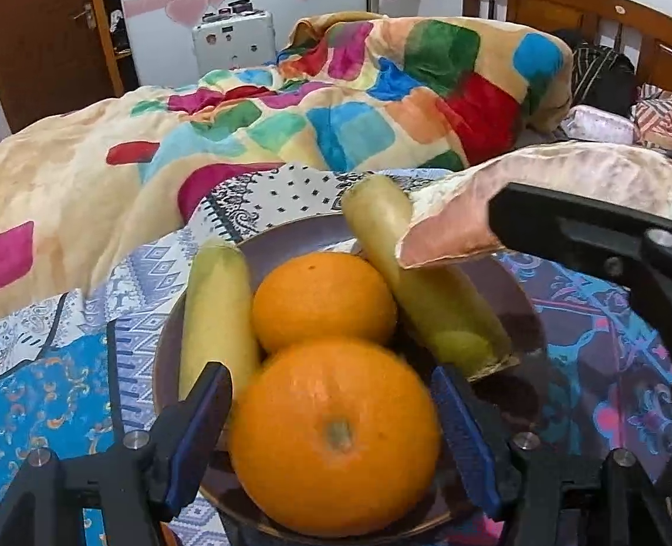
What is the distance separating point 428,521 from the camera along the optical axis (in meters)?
0.10

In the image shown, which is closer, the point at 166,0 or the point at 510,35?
the point at 510,35

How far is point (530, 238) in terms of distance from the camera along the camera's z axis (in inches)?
3.27

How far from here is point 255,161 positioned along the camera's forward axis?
0.41 meters

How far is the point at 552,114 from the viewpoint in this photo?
570 mm

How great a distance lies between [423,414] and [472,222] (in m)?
0.06

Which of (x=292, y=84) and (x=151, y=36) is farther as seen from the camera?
(x=151, y=36)

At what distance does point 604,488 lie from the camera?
50 mm

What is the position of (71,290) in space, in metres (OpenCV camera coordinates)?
(-0.285, 0.018, 0.314)

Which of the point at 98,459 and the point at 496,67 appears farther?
the point at 496,67

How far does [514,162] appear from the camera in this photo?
98 millimetres

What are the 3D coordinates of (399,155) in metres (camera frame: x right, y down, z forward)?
(0.086, -0.157, 0.461)

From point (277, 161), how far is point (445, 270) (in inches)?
12.31

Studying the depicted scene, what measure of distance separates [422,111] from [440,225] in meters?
0.45

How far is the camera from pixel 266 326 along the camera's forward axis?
146 millimetres

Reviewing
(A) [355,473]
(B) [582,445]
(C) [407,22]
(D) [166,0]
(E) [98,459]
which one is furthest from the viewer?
(D) [166,0]

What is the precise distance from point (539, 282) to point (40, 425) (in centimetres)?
32.7

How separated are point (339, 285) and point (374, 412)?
0.07 m

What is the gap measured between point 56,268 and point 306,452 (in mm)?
400

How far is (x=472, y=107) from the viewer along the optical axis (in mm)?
505

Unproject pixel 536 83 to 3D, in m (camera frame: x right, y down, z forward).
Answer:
(0.318, -0.301, 0.450)

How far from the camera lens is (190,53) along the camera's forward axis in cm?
149.9

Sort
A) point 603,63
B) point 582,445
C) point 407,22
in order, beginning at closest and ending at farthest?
point 582,445 < point 407,22 < point 603,63
